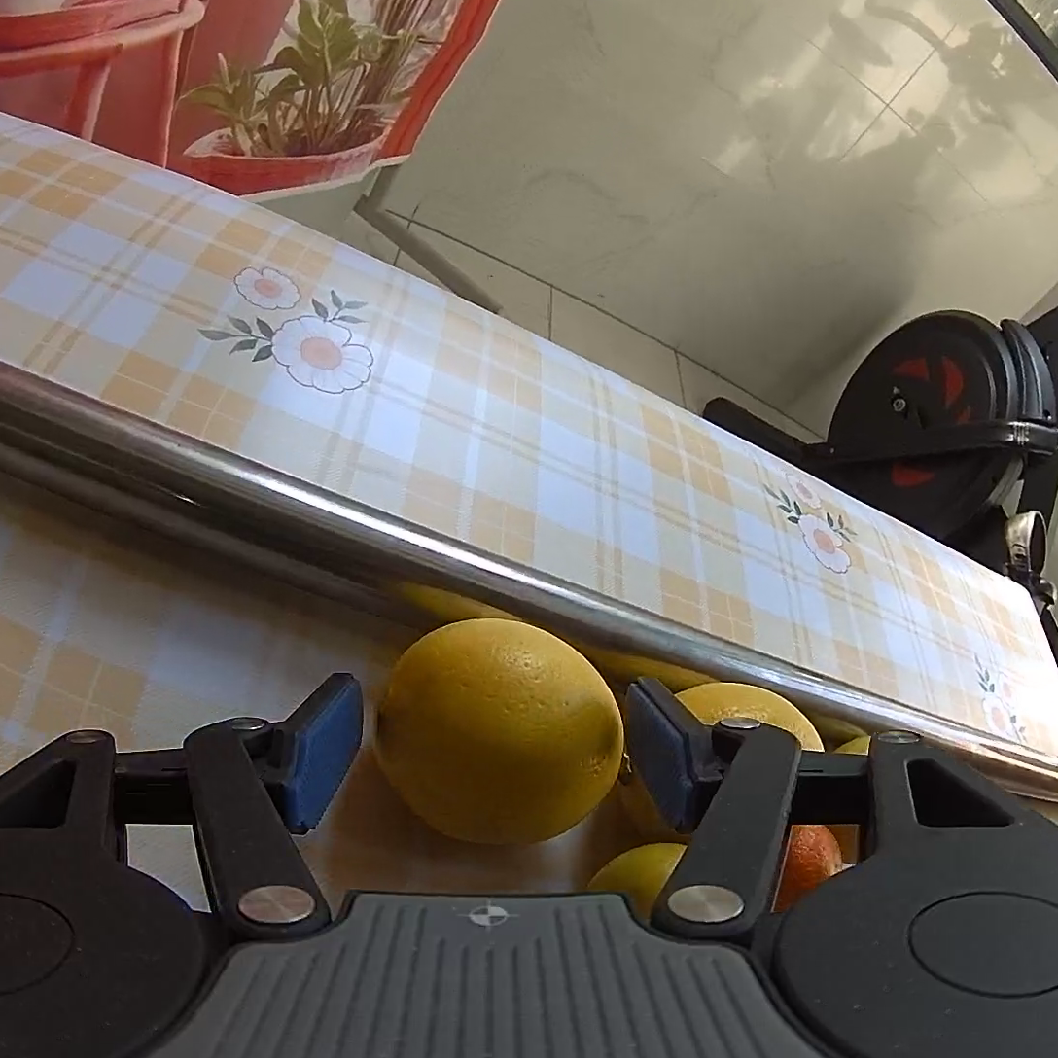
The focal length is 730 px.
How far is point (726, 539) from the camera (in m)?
0.311
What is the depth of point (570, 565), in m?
0.255
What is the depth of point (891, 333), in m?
1.223
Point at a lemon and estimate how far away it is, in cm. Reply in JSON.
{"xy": [495, 727], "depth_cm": 14.4}
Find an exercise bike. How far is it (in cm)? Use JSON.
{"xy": [954, 425], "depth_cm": 100.7}
